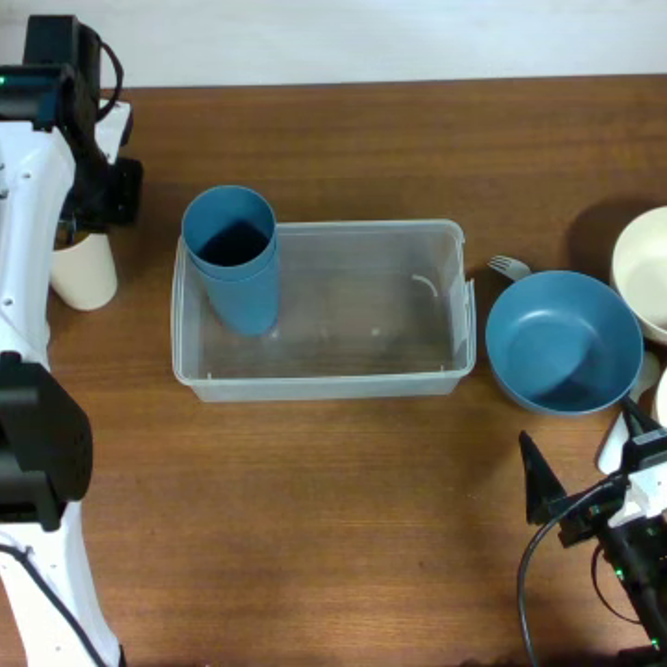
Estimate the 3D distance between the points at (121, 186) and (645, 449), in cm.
53.2
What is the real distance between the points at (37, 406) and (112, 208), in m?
0.310
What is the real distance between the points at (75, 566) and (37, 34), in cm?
40.6
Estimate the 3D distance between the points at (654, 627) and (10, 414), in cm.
50.6
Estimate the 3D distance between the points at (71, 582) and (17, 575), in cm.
3.9
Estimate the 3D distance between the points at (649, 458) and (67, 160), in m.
0.554
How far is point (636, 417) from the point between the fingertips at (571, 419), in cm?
5.6
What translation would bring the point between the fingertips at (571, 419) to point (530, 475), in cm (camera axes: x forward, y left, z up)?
-1.8, 4.1, -4.7
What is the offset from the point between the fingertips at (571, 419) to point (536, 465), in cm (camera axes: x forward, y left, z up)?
-4.6, 4.2, -3.5
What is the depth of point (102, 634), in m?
0.673
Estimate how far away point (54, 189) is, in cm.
58.1
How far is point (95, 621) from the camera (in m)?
0.661
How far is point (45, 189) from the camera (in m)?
0.567
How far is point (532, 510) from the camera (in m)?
0.734
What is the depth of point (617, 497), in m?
0.693
